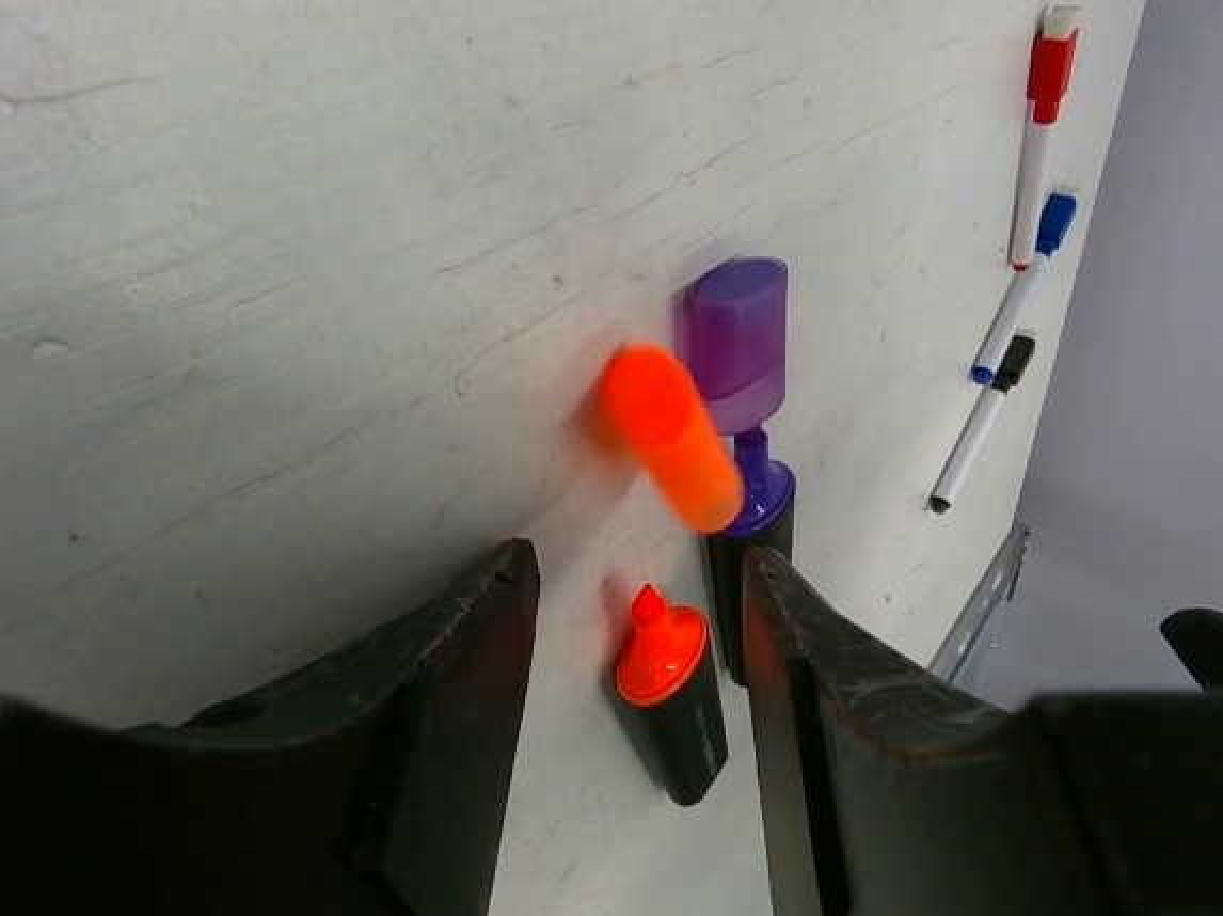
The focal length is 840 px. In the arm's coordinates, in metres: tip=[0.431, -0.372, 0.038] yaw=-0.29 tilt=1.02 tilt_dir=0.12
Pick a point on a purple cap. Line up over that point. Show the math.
Purple cap: pixel (737, 302)
Where the gripper would land: (554, 528)
Offset right in the image ≈ 0.042 m
Offset up in the image ≈ 0.034 m
Image right, in the arm's axes = (cos(yaw), sin(yaw)) = (cos(-0.29), sin(-0.29)) = (0.958, -0.286)
Image up, in the arm's axes = (-sin(yaw), cos(yaw)) = (0.286, 0.958)
Move = offset right × image right + offset up × image up = 0.042 × (0.958, -0.286) + 0.034 × (0.286, 0.958) = (0.050, 0.021) m
New position = tip + move = (0.431, -0.372) + (0.050, 0.021) = (0.481, -0.351) m
Distance to move = √(0.050² + 0.021²) = 0.054 m
Lined up already (within 0.02 m)? 0.054 ≥ 0.02, so no
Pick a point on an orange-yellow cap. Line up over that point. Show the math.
Orange-yellow cap: pixel (652, 402)
Where the gripper would land: (554, 528)
Offset right in the image ≈ 0.018 m
Offset up in the image ≈ 0.021 m
Image right, in the arm's axes = (cos(yaw), sin(yaw)) = (cos(-0.29), sin(-0.29)) = (0.958, -0.286)
Image up, in the arm's axes = (-sin(yaw), cos(yaw)) = (0.286, 0.958)
Move = offset right × image right + offset up × image up = 0.018 × (0.958, -0.286) + 0.021 × (0.286, 0.958) = (0.023, 0.015) m
New position = tip + move = (0.431, -0.372) + (0.023, 0.015) = (0.454, -0.357) m
Distance to move = √(0.023² + 0.015²) = 0.027 m
Lined up already (within 0.02 m)? 0.027 ≥ 0.02, so no
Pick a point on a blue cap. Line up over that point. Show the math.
Blue cap: pixel (1059, 210)
Where the gripper would land: (554, 528)
Offset right in the image ≈ 0.349 m
Offset up in the image ≈ -0.010 m, after correcting for the viewing angle (in raw pixels, the point is above the landing spot)
Image right, in the arm's axes = (cos(yaw), sin(yaw)) = (cos(-0.29), sin(-0.29)) = (0.958, -0.286)
Image up, in the arm's axes = (-sin(yaw), cos(yaw)) = (0.286, 0.958)
Move = offset right × image right + offset up × image up = 0.349 × (0.958, -0.286) + (-0.010) × (0.286, 0.958) = (0.331, -0.109) m
New position = tip + move = (0.431, -0.372) + (0.331, -0.109) = (0.762, -0.481) m
Distance to move = √(0.331² + (-0.109)²) = 0.348 m
Lined up already (within 0.02 m)? 0.348 ≥ 0.02, so no
